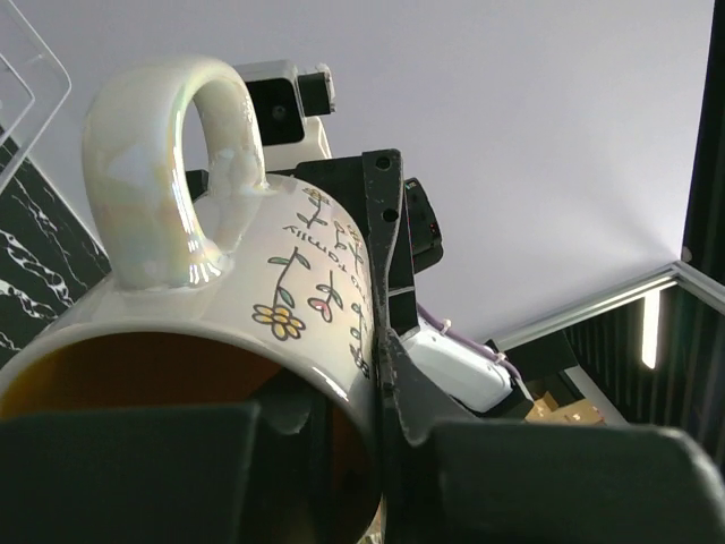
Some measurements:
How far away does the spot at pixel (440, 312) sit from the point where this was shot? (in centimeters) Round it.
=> 86 centimeters
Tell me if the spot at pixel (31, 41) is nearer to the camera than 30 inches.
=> Yes
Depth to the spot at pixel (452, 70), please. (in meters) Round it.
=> 0.62 meters
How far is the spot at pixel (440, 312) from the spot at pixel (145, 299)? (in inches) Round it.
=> 31 inches
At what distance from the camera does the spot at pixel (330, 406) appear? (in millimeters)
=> 92 millimeters
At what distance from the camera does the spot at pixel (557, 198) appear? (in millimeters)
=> 765 millimeters
